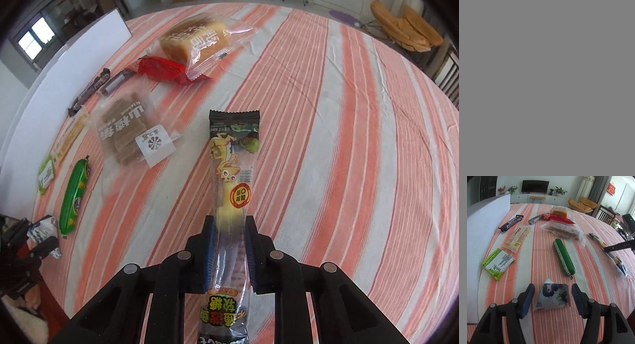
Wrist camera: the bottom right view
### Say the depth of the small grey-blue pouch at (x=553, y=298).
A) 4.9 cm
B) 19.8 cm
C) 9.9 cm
C)

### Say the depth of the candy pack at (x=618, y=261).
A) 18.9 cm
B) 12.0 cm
A)

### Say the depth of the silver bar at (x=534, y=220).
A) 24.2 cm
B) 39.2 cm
A)

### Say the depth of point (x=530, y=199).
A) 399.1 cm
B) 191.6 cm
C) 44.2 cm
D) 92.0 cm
B)

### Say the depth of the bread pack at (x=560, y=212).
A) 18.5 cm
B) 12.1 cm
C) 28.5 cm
C)

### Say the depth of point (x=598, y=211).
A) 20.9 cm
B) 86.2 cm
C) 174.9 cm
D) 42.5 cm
C)

